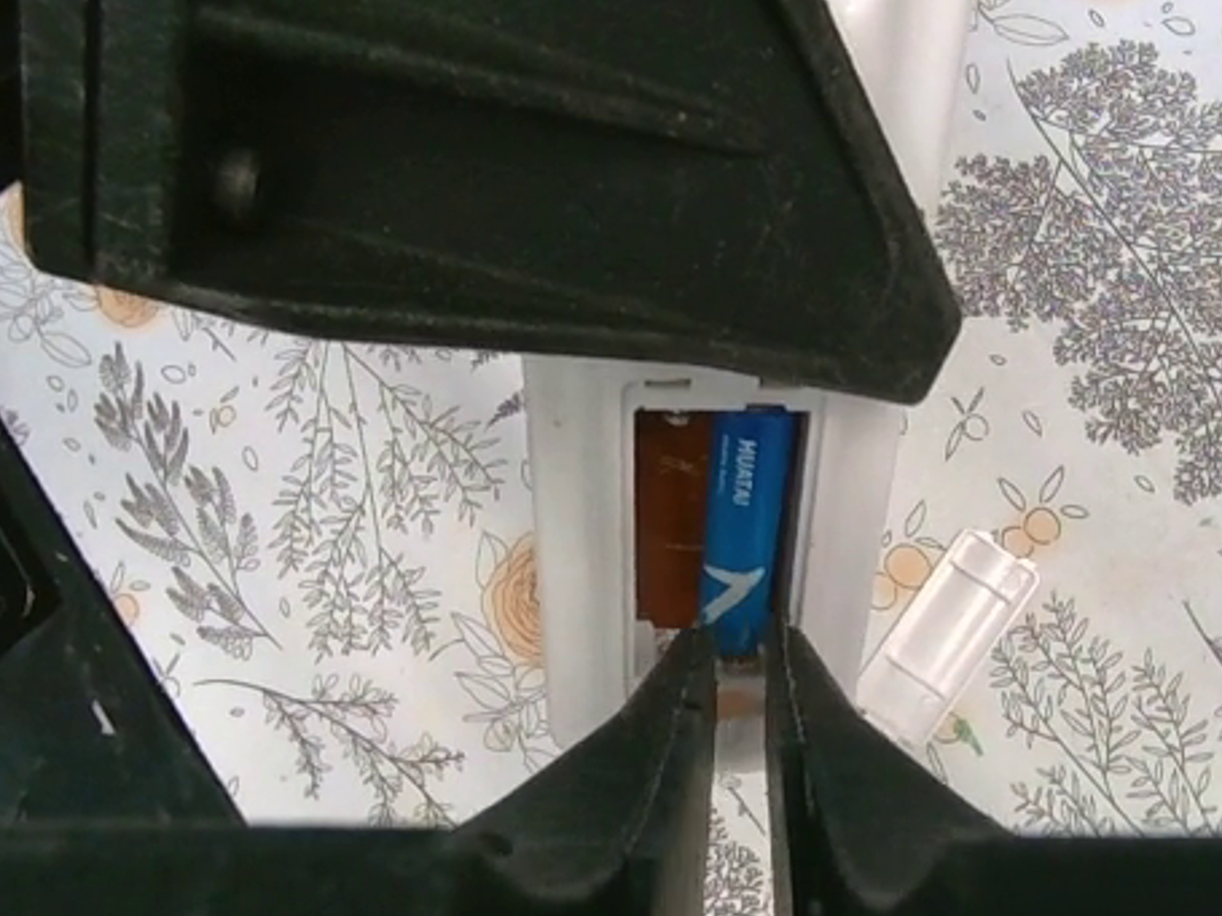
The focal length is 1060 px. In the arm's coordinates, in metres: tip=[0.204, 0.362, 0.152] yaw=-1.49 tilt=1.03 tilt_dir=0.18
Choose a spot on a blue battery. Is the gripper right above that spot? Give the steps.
Blue battery: pixel (753, 439)
Going straight down, the gripper lands at: (740, 652)
Error right in the image ≈ 0.005 m
Error up in the image ≈ 0.025 m
Image right, in the arm's axes = (cos(yaw), sin(yaw)) = (cos(-1.49), sin(-1.49)) = (0.081, -0.997)
Image up, in the arm's axes = (-sin(yaw), cos(yaw)) = (0.997, 0.081)
Move = error right × image right + error up × image up = 0.005 × (0.081, -0.997) + 0.025 × (0.997, 0.081) = (0.025, -0.003) m
Goal = tip + move = (0.204, 0.362) + (0.025, -0.003) = (0.229, 0.359) m
Distance to move = √(0.025² + (-0.003)²) = 0.025 m
Lined up (within 0.02 m)? 0.025 ≥ 0.02, so no
